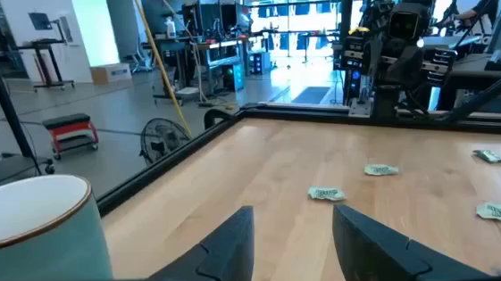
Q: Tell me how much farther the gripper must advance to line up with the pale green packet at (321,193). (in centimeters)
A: The pale green packet at (321,193) is 28.0 centimeters ahead.
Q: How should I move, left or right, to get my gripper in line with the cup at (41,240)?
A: That's left.
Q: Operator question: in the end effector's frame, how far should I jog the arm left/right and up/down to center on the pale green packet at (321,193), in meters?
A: The sideways and vertical offset from the gripper's axis to the pale green packet at (321,193) is 0.069 meters right and 0.126 meters down.
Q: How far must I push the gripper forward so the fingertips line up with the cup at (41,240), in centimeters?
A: 5.5 centimeters forward.
